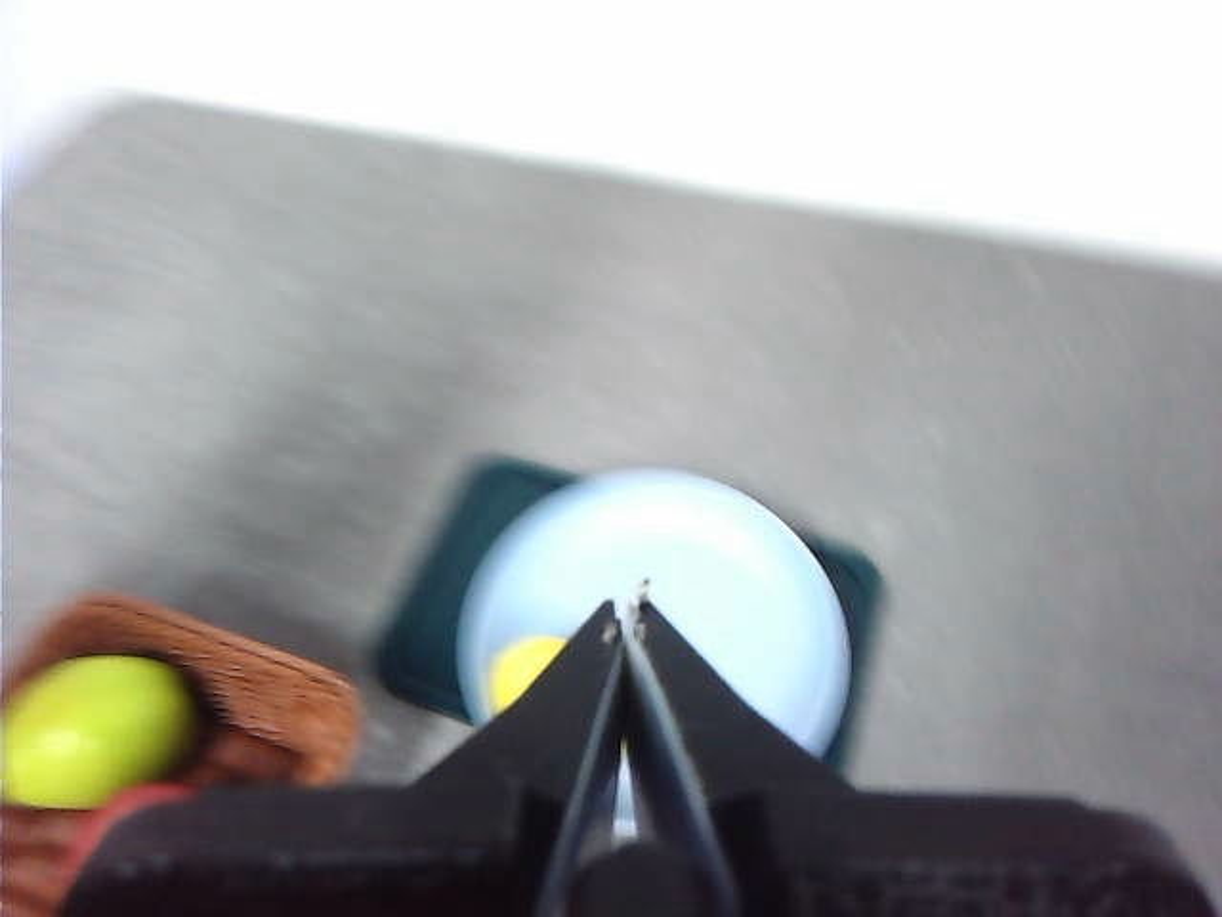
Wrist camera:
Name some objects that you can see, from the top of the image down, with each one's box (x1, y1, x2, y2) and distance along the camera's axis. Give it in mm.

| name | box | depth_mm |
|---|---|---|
| dark green tray | [376, 458, 882, 766] | 490 |
| white plate | [458, 470, 850, 753] | 486 |
| brown wicker basket | [0, 594, 361, 917] | 452 |
| green fruit | [4, 655, 199, 808] | 411 |

